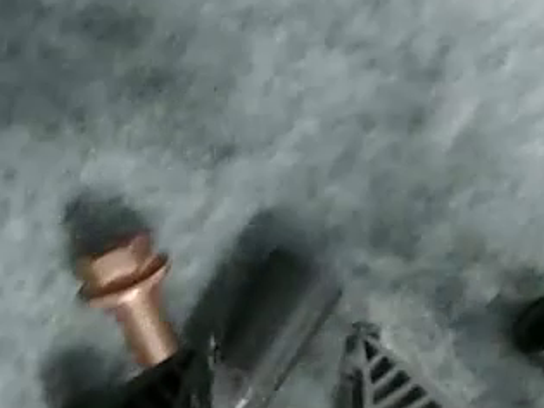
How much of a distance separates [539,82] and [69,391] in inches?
5.19

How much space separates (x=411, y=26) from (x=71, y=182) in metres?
0.085

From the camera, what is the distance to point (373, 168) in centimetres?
18.1

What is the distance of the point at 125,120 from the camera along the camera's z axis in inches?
6.39

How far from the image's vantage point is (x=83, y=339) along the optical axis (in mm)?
162

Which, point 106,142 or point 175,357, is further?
point 106,142

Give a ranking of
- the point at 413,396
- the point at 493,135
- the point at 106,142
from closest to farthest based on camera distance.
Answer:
the point at 413,396 → the point at 106,142 → the point at 493,135

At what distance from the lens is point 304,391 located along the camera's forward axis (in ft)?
0.586

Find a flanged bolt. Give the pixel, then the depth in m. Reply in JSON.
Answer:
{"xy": [133, 291], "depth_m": 0.152}

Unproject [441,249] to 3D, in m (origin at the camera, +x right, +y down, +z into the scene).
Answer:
(0.040, 0.011, 0.187)

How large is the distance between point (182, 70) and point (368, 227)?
5.6cm

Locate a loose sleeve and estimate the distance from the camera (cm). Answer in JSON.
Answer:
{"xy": [275, 310], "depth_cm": 16.2}

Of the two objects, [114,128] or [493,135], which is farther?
[493,135]

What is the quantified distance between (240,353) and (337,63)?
68mm

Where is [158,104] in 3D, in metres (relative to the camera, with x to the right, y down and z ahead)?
(-0.024, -0.021, 0.164)

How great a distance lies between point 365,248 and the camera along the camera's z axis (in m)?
0.181

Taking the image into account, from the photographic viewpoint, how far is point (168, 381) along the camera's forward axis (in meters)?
0.120

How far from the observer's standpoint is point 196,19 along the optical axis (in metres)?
0.166

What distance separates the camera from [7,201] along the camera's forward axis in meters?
0.156
